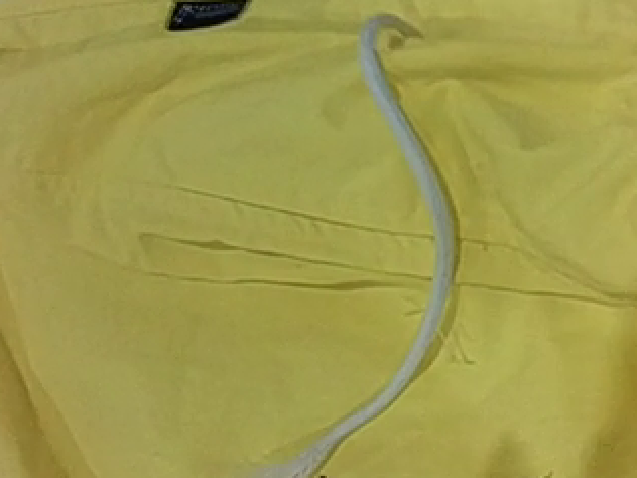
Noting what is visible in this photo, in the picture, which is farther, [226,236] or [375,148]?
[226,236]

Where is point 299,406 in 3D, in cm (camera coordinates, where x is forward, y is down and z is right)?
(22.9, 5.7, -0.7)

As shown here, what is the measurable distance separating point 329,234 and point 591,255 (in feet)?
0.274

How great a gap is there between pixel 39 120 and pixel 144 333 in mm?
95

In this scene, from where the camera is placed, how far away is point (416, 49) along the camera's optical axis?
214 millimetres

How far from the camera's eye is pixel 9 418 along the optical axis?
0.865ft

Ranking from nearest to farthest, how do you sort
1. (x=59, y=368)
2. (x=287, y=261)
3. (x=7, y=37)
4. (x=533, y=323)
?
(x=533, y=323)
(x=287, y=261)
(x=59, y=368)
(x=7, y=37)

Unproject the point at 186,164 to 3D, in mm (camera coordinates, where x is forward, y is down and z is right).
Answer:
(237, -25, -46)

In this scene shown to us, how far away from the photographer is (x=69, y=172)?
0.263 meters

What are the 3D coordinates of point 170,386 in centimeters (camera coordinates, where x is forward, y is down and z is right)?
(24.2, 5.3, -5.4)

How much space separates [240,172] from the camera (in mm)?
228

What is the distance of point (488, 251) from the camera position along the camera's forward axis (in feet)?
0.672

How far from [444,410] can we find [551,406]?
3.5cm

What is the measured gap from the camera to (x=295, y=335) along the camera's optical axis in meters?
0.234

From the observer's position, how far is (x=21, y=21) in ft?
1.014

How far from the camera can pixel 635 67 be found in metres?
0.192

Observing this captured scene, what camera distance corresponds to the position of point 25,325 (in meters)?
0.268

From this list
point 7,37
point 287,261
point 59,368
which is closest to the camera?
point 287,261

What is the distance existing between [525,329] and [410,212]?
5.1 cm

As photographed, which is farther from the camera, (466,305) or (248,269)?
(248,269)

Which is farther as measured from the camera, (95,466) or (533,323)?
(95,466)

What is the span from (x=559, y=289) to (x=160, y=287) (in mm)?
142

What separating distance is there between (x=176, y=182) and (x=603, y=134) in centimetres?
14.4
